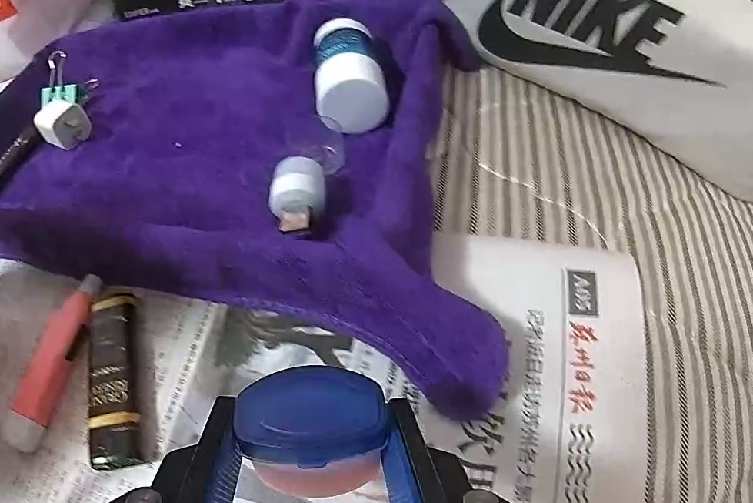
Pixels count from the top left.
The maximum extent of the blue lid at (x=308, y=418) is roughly 3.6 cm.
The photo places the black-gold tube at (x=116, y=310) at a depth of 19.5 cm.
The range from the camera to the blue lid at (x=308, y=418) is 10.6 cm.
